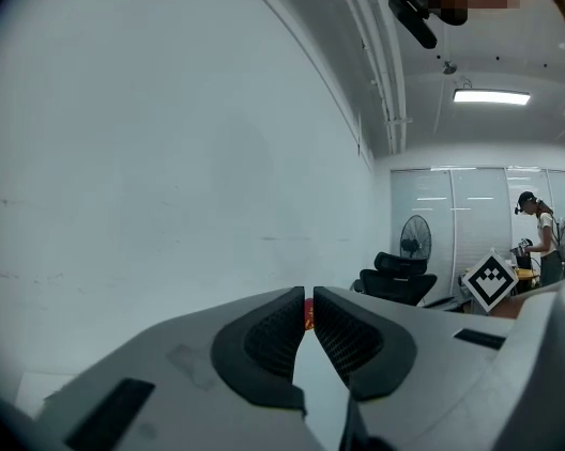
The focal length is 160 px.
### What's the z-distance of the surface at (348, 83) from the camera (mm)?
1361 mm.

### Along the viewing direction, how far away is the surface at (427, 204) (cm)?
195.9 cm.

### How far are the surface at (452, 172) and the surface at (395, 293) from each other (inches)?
98.9 in.

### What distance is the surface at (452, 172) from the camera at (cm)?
169.2 cm.

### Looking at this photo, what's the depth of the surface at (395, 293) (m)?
0.881 m.

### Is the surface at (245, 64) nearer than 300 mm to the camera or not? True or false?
False.

